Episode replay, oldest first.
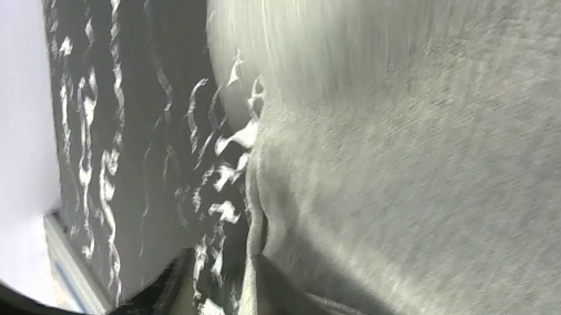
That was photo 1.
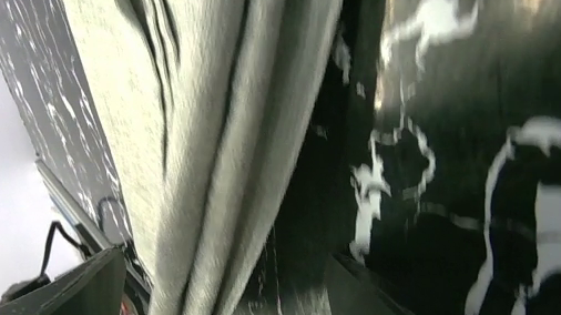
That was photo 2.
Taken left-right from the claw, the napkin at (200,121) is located 0.005 m left.
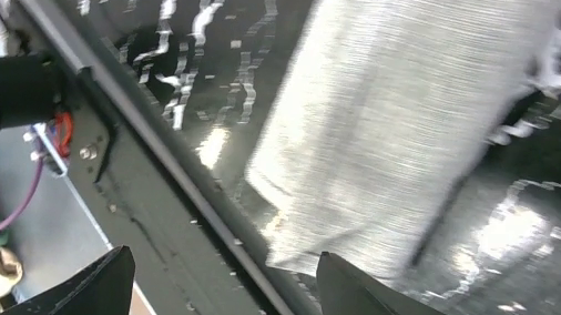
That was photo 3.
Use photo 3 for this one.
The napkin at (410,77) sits 0.095 m from the gripper's fingertips.
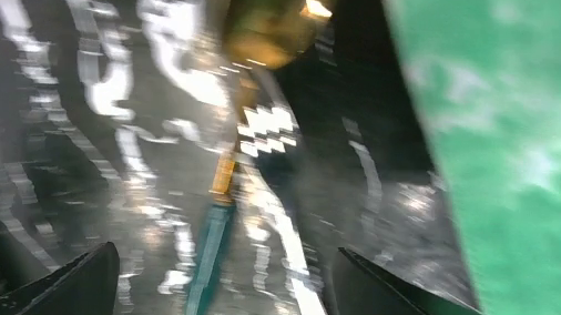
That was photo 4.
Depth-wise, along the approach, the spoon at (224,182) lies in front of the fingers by 0.052 m.
